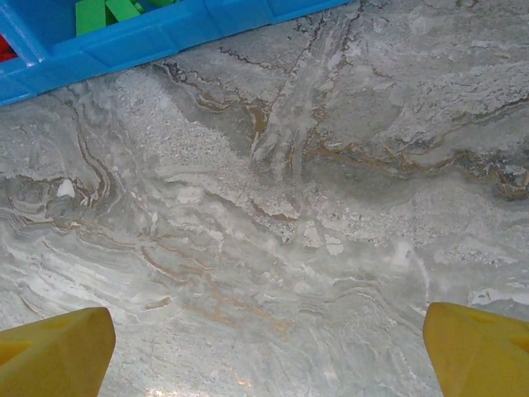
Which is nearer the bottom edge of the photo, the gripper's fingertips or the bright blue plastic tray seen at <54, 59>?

The gripper's fingertips.

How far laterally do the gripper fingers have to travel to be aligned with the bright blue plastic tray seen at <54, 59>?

Left 176 mm.

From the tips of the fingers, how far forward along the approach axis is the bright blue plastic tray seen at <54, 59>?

220 mm.

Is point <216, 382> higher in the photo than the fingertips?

No.

